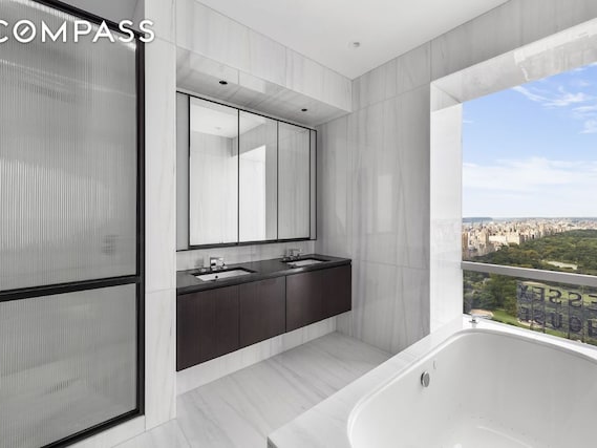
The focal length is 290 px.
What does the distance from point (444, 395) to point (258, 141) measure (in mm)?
2429

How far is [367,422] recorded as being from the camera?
124 cm

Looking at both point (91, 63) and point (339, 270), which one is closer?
point (91, 63)

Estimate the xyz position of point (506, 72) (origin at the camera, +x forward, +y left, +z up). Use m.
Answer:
(2.15, -1.54, 1.12)

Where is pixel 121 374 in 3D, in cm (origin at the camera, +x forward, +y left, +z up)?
(169, 101, -85)

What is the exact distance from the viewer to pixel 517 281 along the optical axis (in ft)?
7.58

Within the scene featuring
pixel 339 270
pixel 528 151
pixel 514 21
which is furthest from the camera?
pixel 339 270

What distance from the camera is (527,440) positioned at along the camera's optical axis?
1595 millimetres

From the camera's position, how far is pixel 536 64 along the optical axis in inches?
79.0

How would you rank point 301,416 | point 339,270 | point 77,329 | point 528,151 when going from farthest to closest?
point 339,270, point 528,151, point 77,329, point 301,416

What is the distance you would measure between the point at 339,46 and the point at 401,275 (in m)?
2.05

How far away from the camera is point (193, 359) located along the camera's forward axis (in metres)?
1.97

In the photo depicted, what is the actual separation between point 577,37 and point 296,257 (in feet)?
8.58

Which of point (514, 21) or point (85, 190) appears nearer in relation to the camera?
point (85, 190)

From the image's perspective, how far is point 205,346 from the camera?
203 cm

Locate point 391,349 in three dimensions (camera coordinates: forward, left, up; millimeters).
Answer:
(2716, -868, -1168)

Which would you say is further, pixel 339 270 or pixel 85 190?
pixel 339 270

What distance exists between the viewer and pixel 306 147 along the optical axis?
3261mm

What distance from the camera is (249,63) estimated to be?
2.24 m

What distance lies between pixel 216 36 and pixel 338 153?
1.61 meters

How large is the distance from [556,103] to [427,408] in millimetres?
2292

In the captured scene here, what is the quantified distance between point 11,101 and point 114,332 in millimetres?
1247

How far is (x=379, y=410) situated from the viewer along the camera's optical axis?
1.30 metres
